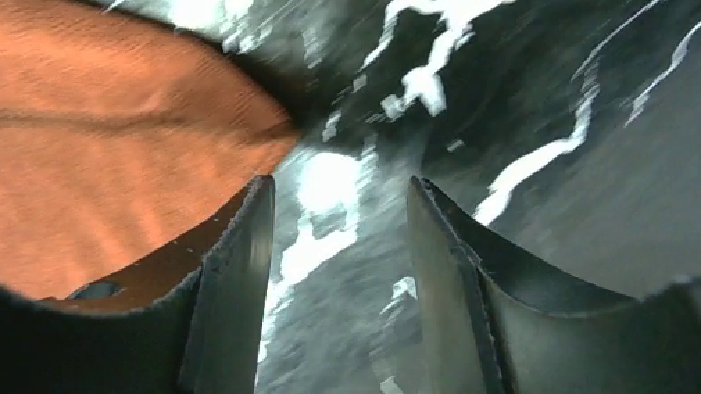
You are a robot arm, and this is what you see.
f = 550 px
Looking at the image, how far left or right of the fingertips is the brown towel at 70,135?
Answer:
left: 9.2 cm
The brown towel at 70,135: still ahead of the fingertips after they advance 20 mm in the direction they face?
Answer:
yes
